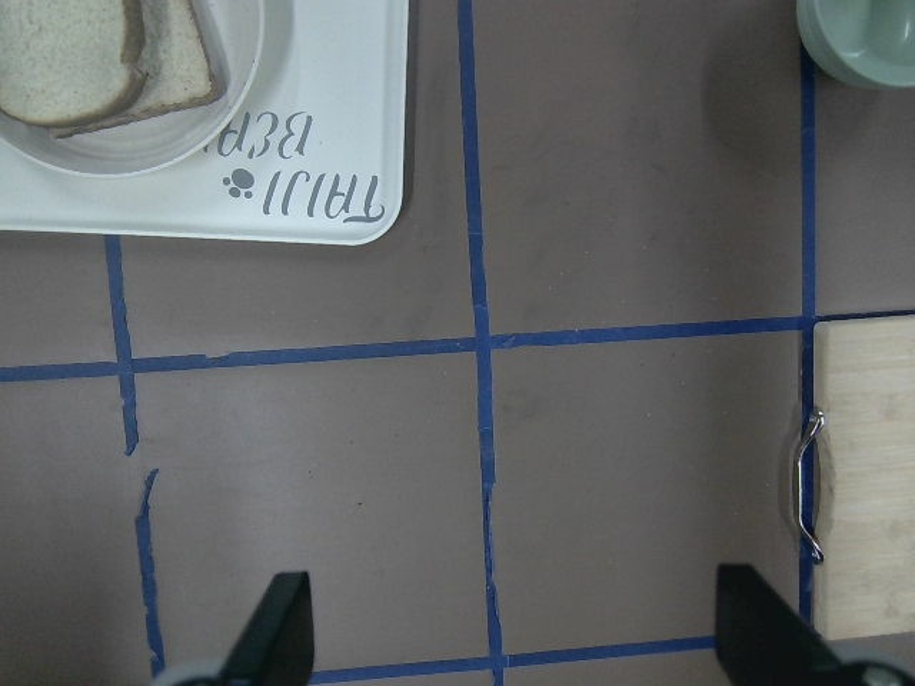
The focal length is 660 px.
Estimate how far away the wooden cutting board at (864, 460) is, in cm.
49.2
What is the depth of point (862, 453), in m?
0.48
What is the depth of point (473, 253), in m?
0.45
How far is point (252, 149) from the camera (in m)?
0.44
